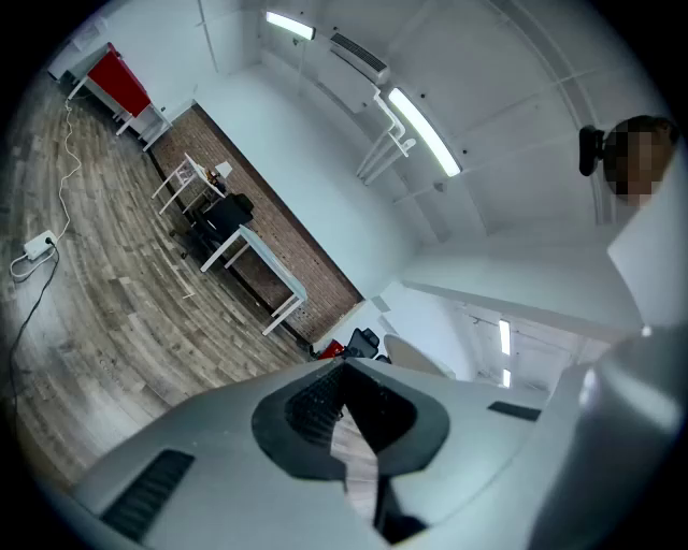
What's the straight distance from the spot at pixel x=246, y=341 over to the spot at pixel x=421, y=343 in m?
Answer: Around 3.79 m.
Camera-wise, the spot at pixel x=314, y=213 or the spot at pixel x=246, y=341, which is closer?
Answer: The spot at pixel x=246, y=341.
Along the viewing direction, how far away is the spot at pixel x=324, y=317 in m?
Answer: Around 3.07 m.
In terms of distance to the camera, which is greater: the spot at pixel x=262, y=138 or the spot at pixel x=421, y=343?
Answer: The spot at pixel x=421, y=343.
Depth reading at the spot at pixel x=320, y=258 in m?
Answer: Around 2.93 m.
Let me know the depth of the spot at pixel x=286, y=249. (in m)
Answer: Around 2.74 m.
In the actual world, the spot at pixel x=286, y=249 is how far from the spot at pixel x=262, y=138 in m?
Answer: Around 2.17 m.
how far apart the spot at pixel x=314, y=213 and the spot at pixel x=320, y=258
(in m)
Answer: Around 0.81 m.
